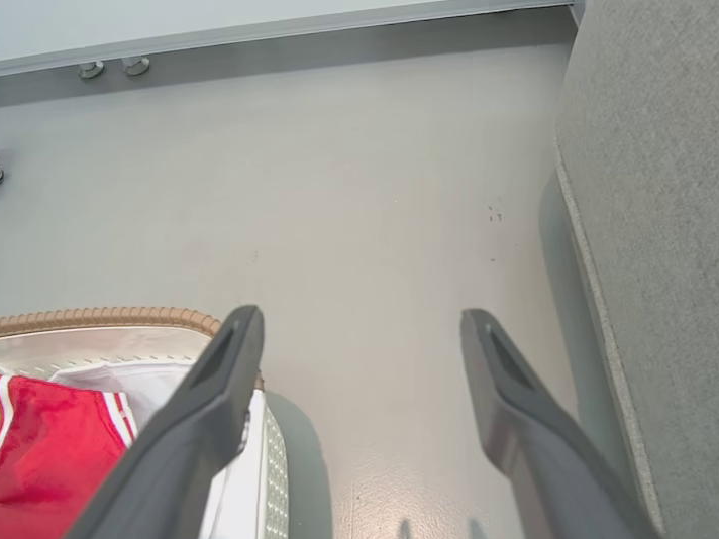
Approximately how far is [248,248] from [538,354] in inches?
11.52

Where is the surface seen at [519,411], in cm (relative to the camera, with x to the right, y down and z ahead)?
(2.6, 2.3, 8.1)

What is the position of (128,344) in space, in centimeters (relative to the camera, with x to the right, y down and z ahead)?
(-15.3, 5.0, 32.1)

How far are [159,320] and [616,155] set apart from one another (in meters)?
0.28

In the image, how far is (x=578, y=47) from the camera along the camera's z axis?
33.3cm

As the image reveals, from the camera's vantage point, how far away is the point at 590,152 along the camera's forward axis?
30.4 cm

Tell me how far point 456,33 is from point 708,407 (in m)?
0.58

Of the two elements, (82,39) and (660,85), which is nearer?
(660,85)

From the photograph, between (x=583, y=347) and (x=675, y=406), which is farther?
(x=583, y=347)

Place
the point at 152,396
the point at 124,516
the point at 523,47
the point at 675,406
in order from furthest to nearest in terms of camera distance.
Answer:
the point at 523,47 → the point at 152,396 → the point at 675,406 → the point at 124,516

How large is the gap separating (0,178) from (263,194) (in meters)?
0.35

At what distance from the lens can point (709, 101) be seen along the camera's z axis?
19.5 centimetres

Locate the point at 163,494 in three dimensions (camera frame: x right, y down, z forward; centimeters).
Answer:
(-2.6, 3.0, 6.4)

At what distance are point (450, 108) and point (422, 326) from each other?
278mm

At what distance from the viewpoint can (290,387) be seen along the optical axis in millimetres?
423

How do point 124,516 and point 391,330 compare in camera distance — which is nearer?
point 124,516

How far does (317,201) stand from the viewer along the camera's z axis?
20.78 inches

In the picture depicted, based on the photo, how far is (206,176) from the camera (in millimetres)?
567

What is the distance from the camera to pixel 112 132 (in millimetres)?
629

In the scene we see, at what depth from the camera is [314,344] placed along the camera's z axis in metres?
0.44

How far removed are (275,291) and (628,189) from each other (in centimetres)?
31.6

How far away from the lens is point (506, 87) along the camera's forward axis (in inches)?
22.96

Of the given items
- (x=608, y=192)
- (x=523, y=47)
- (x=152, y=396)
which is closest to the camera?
(x=608, y=192)
